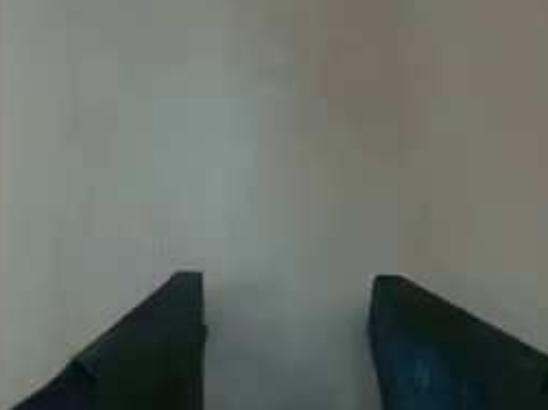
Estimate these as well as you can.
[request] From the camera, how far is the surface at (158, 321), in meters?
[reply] 0.086
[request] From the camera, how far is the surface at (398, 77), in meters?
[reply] 0.123
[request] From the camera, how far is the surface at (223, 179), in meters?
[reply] 0.115
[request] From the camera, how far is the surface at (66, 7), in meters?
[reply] 0.124
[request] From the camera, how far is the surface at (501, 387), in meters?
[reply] 0.073
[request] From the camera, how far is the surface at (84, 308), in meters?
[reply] 0.106
